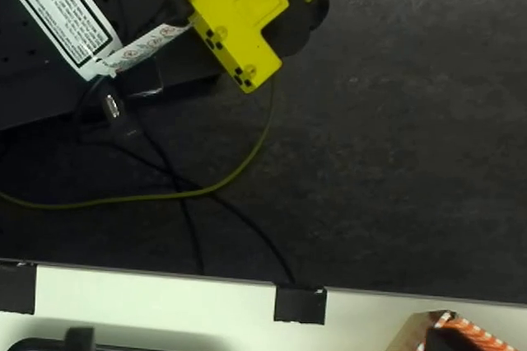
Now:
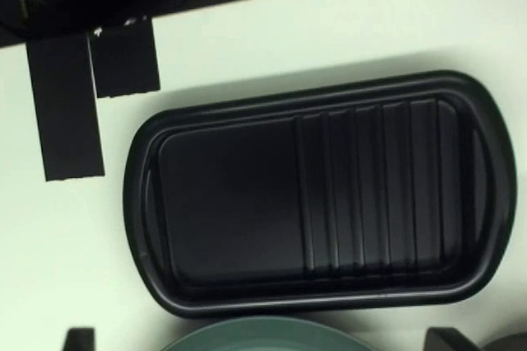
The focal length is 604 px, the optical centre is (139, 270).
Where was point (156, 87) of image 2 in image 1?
[31, 312]
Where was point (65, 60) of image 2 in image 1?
out of view
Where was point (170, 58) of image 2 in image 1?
[45, 296]
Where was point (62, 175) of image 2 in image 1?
out of view
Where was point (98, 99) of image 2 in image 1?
out of view
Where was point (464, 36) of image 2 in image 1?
[232, 331]
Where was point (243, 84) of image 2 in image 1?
[91, 325]
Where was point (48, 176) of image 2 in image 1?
out of view
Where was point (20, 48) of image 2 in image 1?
out of view
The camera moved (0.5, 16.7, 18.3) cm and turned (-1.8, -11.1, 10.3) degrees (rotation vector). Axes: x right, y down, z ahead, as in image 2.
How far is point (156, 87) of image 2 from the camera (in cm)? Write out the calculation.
Match in image 1: (31, 312)
Lens distortion: small
With the camera's turn undone = (31, 312) rotated by (1.8, 11.1, -10.3) degrees = (156, 300)
Disparity in y = 300 − 87 = 213 px
Pixels from centre = 300 − 270 = 30 px
Depth = (focal length × move down − pixels from centre × move ahead) / disparity = (604 × 16.7 − 30 × 18.3) / 213 = (10086.8 − 549) / 213 = 9537.8 / 213 = 44.8 cm
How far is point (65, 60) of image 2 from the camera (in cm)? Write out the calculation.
Match in image 1: out of view, so can't triangulate
Depth ≈ 45.5 cm
